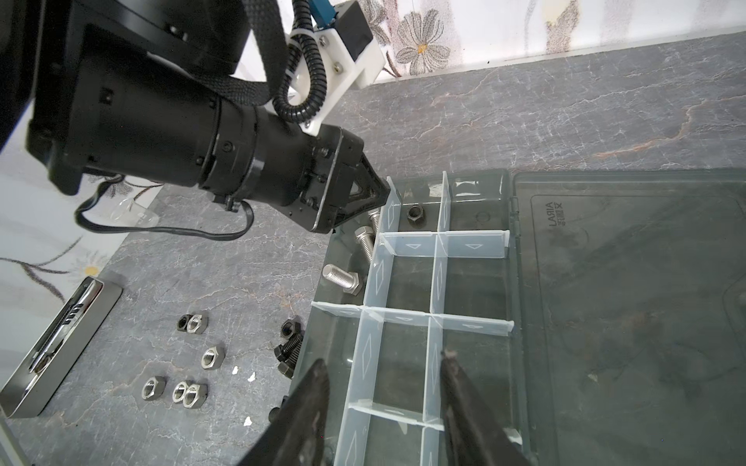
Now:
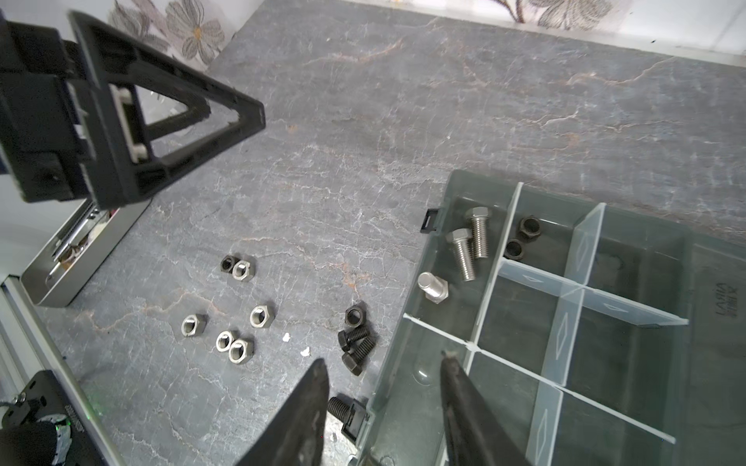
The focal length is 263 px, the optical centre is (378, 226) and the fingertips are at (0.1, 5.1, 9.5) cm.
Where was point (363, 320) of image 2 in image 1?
[297, 330]
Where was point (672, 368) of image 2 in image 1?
[514, 273]
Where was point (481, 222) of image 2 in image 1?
[377, 218]
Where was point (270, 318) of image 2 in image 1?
[220, 357]
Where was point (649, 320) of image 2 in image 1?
[500, 247]
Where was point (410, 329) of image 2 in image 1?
[334, 324]
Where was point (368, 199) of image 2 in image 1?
[297, 232]
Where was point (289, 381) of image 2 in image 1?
[239, 409]
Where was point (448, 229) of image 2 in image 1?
[353, 231]
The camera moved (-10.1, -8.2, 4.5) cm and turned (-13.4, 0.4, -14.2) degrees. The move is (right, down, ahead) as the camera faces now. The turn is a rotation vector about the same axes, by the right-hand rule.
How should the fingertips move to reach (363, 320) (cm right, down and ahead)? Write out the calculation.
Match in image 1: (297, 330)
Lens distortion: small
Corrected for the turn = (297, 330) rotated by (13.4, -0.4, 14.2) degrees = (285, 243)
Shift in x = 285 - 363 = -78 px
Pixels from centre = 285 - 378 = -93 px
Depth = (focal length * move right - pixels from centre * move ahead) / shift = (263 * (-10.1) - (-93) * 4.5) / (-78) = (-2656.3 - (-418.5)) / (-78) = -2237.8 / (-78) = 28.7 cm
Right of the camera: about -1.6 cm
Down from the camera: about 9.6 cm
From the fingertips = (right, down, depth) - fingertips = (-1.6, 9.6, 28.7) - (0.1, 5.1, 9.5) = (-1.7, 4.5, 19.2) cm
Would the fingertips close on that exact spot? no
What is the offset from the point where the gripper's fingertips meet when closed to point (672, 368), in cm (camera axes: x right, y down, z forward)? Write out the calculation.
Match in image 1: (514, 273)
Lens distortion: small
Corrected for the turn = (514, 273) rotated by (13.4, -0.4, 14.2) degrees = (500, 242)
Shift in x = 500 - 672 = -172 px
Pixels from centre = 500 - 378 = 122 px
Depth = (focal length * move right - pixels from centre * move ahead) / shift = (263 * (-10.1) - 122 * 4.5) / (-172) = (-2656.3 - 549) / (-172) = -3205.3 / (-172) = 18.6 cm
Right of the camera: about 20.9 cm
Down from the camera: about 9.4 cm
From the fingertips = (right, down, depth) - fingertips = (20.9, 9.4, 18.6) - (0.1, 5.1, 9.5) = (20.8, 4.3, 9.1) cm
Would the fingertips close on that exact spot? no
